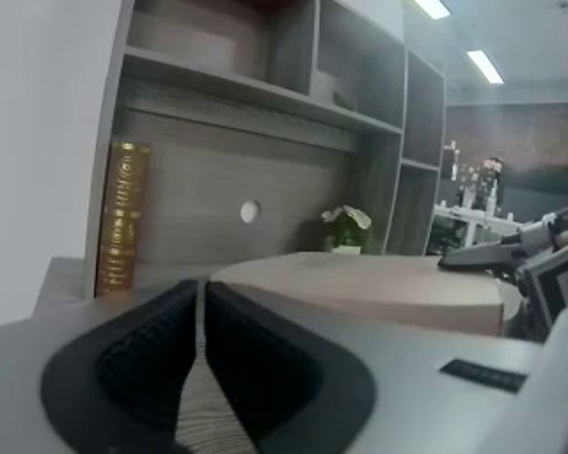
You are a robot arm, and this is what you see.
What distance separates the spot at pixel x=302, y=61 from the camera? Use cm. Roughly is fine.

42 cm

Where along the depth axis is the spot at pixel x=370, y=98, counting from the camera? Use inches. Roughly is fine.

26 in

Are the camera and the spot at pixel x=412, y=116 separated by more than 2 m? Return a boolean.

false

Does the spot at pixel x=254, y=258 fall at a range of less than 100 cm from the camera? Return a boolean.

true

